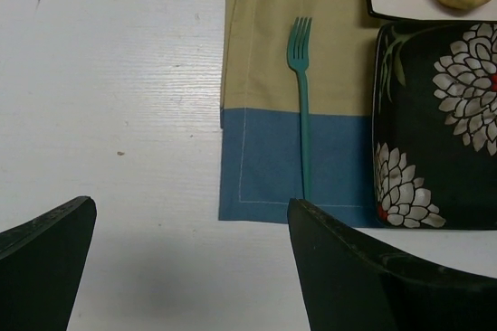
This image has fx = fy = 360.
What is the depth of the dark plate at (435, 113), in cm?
33.6
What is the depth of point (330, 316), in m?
0.10
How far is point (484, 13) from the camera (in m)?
0.34
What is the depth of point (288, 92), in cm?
34.4
